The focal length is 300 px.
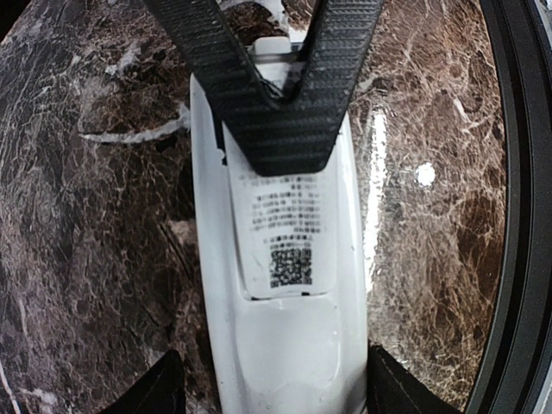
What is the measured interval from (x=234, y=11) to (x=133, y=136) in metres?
0.067

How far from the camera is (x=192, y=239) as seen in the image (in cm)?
9.9

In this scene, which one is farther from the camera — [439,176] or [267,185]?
[439,176]

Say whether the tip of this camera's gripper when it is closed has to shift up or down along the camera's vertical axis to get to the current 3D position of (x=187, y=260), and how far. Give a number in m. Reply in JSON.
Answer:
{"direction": "up", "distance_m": 0.036}

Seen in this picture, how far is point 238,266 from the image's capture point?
7.5 centimetres

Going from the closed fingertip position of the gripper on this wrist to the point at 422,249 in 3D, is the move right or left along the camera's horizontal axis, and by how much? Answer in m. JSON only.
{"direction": "right", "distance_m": 0.054}

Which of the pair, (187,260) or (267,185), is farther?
(187,260)

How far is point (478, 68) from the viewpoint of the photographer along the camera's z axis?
0.338 ft

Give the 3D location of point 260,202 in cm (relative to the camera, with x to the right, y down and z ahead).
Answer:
(-0.2, -0.1, 6.5)

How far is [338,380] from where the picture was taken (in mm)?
75

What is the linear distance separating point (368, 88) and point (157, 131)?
3.20 inches

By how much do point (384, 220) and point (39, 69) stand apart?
0.172 metres

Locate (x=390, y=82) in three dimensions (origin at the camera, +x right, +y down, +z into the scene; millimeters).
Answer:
(48, -49, 103)

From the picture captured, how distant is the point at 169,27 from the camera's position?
0.142 ft

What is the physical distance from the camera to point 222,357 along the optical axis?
0.259ft

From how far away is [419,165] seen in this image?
100 mm

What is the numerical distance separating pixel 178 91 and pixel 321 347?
0.100 m

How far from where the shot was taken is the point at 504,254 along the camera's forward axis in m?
0.097

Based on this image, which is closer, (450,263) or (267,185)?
(267,185)

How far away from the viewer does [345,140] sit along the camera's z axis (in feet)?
0.258

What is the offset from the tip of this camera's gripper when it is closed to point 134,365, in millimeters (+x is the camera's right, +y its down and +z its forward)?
(-54, 6, 3)

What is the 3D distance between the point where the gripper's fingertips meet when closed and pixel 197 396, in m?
0.034

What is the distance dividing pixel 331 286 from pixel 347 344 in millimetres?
20

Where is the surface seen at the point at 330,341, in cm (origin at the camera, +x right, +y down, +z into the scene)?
(1.7, 3.7, 7.5)
